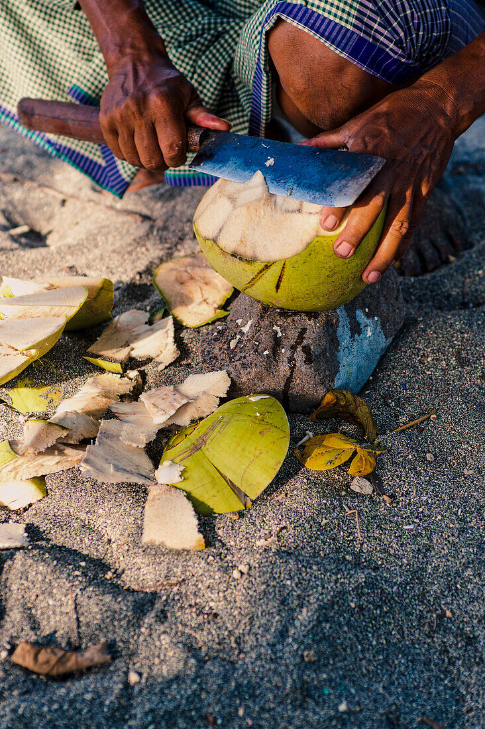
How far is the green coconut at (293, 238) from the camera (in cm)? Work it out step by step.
Edges: (194, 214), (365, 267)
Actual span ≈ 15.9 cm
Apparent span = sqrt((365 - 194)^2 + (267 - 214)^2) = 179 px
Focal length ≈ 820 px
Distance from the camera = focal length * actual span / apparent span = 820 * 15.9 / 179 = 72.8 cm
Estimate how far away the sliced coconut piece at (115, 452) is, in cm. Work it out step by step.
Edges: (79, 468), (154, 468)
Actual span ≈ 6.6 cm
Apparent span = 154 - 79 = 75 px
Distance from the camera = focal length * actual span / apparent span = 820 * 6.6 / 75 = 72.2 cm
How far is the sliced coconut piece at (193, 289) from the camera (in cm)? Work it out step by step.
Edges: (177, 258), (212, 321)
Actual span ≈ 8.2 cm
Apparent span = sqrt((212 - 177)^2 + (321 - 258)^2) = 72 px
Distance from the camera = focal length * actual span / apparent span = 820 * 8.2 / 72 = 93.4 cm
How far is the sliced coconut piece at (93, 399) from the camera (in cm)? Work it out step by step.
Edges: (56, 411), (141, 380)
Actual span ≈ 8.9 cm
Apparent span = sqrt((141 - 56)^2 + (411 - 380)^2) = 90 px
Distance from the camera = focal length * actual span / apparent span = 820 * 8.9 / 90 = 81.1 cm
